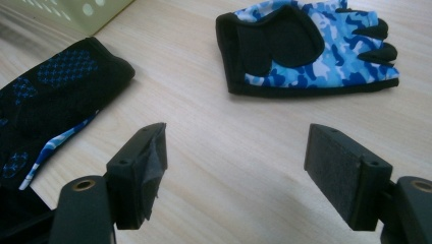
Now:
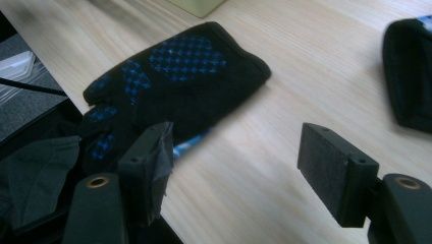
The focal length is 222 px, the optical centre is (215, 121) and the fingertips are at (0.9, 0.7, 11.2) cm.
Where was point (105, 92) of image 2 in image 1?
out of view
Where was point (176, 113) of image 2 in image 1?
[49, 112]
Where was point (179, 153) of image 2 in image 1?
[54, 143]
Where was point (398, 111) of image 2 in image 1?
[230, 83]
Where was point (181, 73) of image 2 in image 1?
[63, 81]
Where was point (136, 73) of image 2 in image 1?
[25, 88]
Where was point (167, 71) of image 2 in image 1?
[52, 82]
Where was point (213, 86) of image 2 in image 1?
[81, 87]
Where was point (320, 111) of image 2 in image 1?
[176, 93]
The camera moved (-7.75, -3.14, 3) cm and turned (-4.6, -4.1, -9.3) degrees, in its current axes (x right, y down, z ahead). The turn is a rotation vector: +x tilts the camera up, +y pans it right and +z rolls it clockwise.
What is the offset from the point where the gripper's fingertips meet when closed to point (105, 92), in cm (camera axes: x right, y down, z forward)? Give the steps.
Match in image 1: out of view, so can't triangulate
Estimated depth ≈ 15.2 cm
Right of the camera = (x - centre x) * depth / focal length = (105 - 215) * 15.2 / 222 = -7.5 cm
Down from the camera = (y - centre y) * depth / focal length = (92 - 121) * 15.2 / 222 = -2.0 cm
Offset = (right, down, depth) - fingertips = (-7.5, -2.0, 15.2) - (0.9, 0.7, 11.2) = (-8.4, -2.7, 4.0) cm
Would the fingertips close on that exact spot? no
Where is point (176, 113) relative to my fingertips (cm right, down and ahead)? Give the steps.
Match in image 1: (49, 112)
Lens distortion: small
Corrected for the turn = (49, 112) rotated by (4.6, 4.1, 9.3) degrees = (76, 70)
Shift in x = 76 - 176 = -100 px
Pixels from centre = 76 - 215 = -139 px
Depth = (focal length * move right - pixels from centre * move ahead) / shift = (222 * (-7.75) - (-139) * 3) / (-100) = (-1720.5 - (-417)) / (-100) = -1303.5 / (-100) = 13.0 cm
Right of the camera = (x - centre x) * depth / focal length = (176 - 215) * 13.0 / 222 = -2.3 cm
Down from the camera = (y - centre y) * depth / focal length = (113 - 121) * 13.0 / 222 = -0.5 cm
Offset = (right, down, depth) - fingertips = (-2.3, -0.5, 13.0) - (0.9, 0.7, 11.2) = (-3.2, -1.2, 1.8) cm
Would the fingertips close on that exact spot? no
